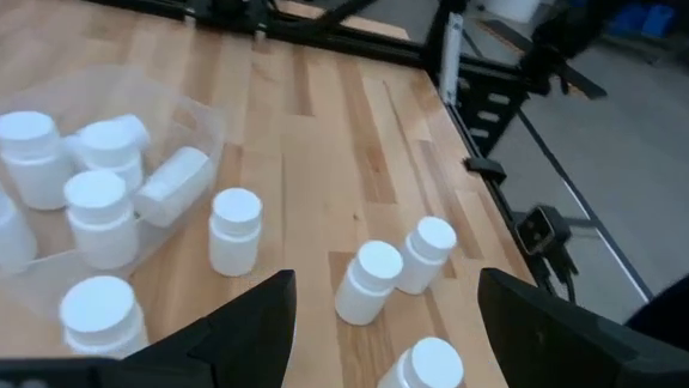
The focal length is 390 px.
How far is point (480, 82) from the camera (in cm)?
78.6
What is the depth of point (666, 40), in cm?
469.3
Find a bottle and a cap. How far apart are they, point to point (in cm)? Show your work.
Bottle: pixel (419, 383), depth ≈ 24.1 cm
Cap: pixel (238, 207), depth ≈ 29.1 cm
Gap in the image plane ≈ 16.9 cm
Depth gap = 29.1 - 24.1 = 5.0 cm
Distance = √(gap in the image plane² + depth gap²) = √(16.9² + 5.0²) = 17.6 cm
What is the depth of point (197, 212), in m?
0.36
